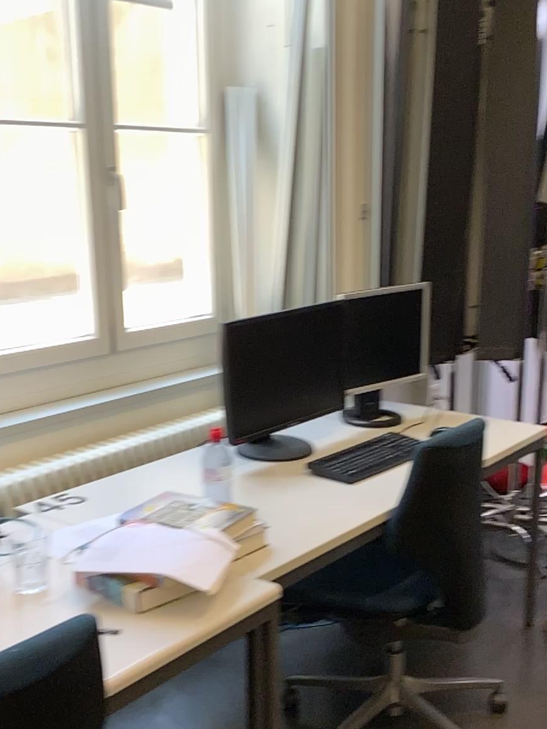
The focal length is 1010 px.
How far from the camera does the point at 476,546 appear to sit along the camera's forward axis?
2712 mm

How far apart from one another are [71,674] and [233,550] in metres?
0.81

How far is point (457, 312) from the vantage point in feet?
12.2

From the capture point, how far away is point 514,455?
3564 millimetres

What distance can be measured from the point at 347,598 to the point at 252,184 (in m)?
1.83

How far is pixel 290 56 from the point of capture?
12.2ft

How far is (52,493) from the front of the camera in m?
2.99

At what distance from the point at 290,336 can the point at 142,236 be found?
3.77ft

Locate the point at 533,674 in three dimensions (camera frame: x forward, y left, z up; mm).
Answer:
(3180, -835, -998)

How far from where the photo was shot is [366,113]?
3745 millimetres

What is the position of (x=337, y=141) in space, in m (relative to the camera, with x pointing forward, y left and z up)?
(3.71, -0.24, 0.81)

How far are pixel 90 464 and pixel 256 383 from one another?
0.66 m

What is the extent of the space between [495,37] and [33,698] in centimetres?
292

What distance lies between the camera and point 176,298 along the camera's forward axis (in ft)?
13.4

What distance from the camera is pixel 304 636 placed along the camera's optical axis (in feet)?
11.2

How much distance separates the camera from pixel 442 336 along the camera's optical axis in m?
3.70

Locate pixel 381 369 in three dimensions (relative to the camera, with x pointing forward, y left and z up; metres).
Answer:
(3.49, -0.37, -0.02)
